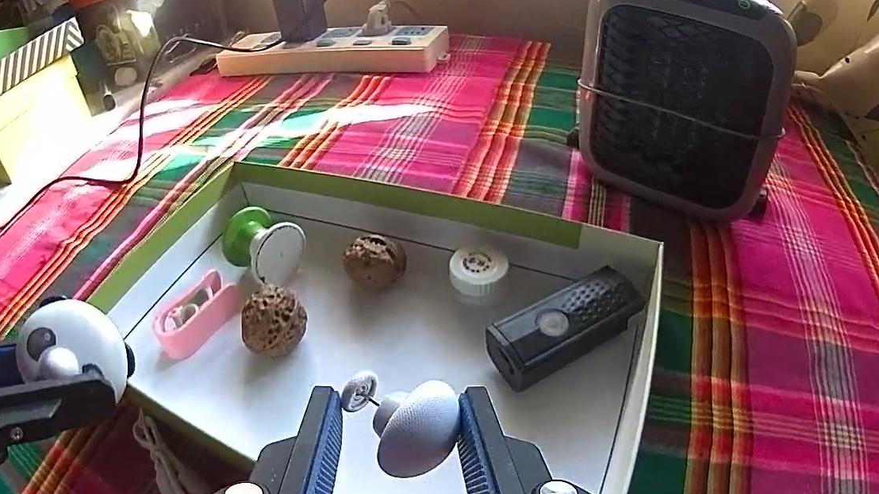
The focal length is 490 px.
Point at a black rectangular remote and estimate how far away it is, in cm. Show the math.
Position in the image: (540, 339)
Edge pixels: (548, 296), (582, 355)
Apparent size = √((582 − 548)² + (355 − 296)²) = 68 px
Actual size ≈ 2.7 cm
Distance from the camera = focal length × actual size ÷ apparent size = 490 × 2.7 ÷ 68 = 19.5 cm
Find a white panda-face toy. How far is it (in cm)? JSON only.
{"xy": [64, 339], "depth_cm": 14.1}
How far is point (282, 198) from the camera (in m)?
0.282
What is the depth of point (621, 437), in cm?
16.0
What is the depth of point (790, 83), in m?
0.167
